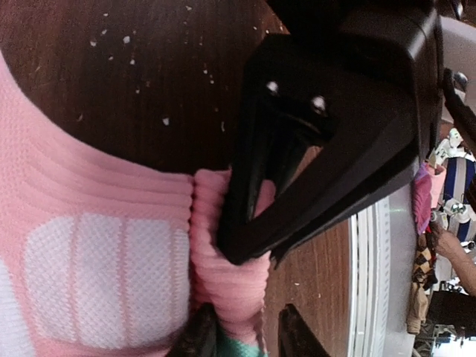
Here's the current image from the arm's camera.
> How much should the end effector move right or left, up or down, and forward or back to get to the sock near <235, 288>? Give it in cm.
Left by 0.4cm, up by 1.8cm, back by 0.1cm
